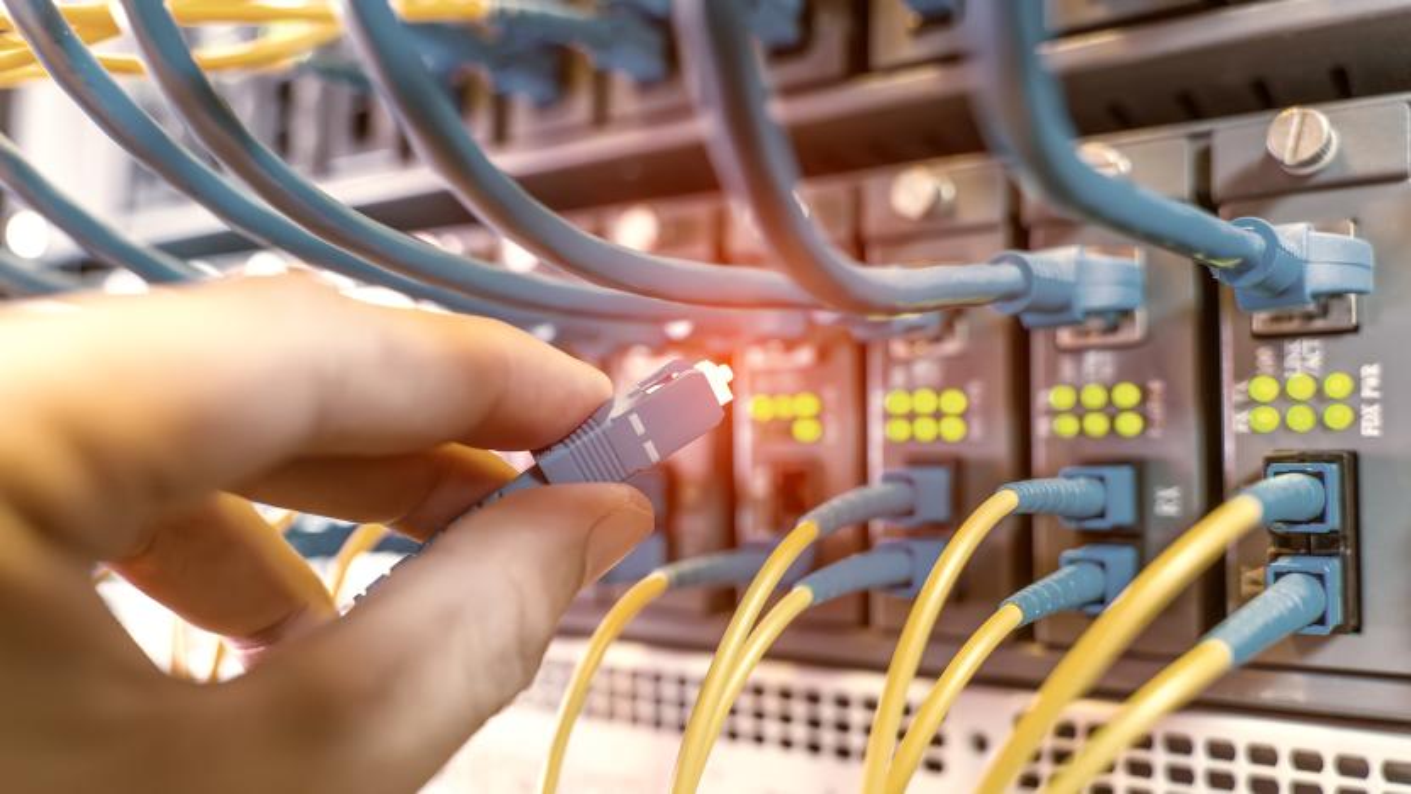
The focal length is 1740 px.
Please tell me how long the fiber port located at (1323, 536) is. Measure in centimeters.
Roughly 3 cm at its longest.
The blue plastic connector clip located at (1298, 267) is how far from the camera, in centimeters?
26 cm.
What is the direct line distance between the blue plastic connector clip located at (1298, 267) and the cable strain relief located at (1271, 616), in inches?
I get 2 in.
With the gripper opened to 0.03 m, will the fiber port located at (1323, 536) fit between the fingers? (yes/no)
yes
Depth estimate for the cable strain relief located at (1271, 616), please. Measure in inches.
That's 10 in.
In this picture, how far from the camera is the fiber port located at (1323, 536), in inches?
The fiber port located at (1323, 536) sits about 11 in away.
